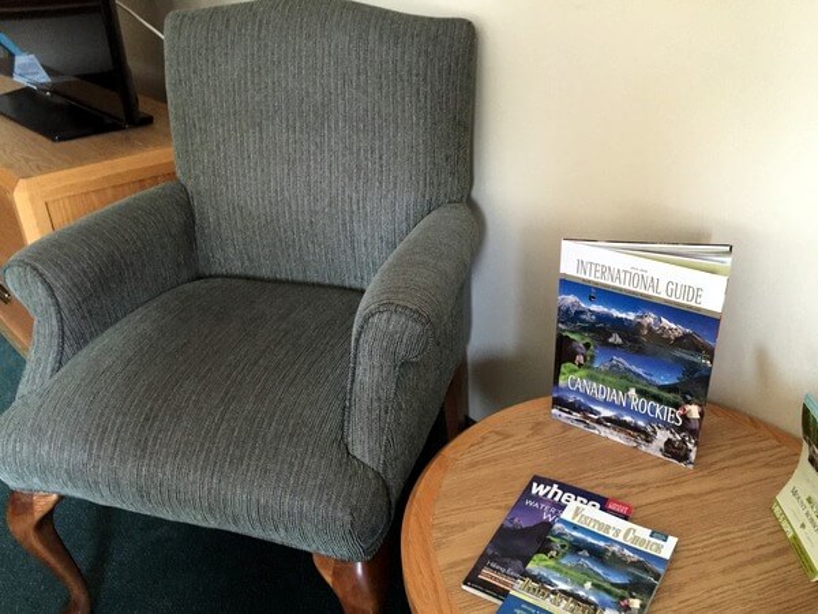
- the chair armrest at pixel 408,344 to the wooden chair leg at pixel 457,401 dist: 0.6m
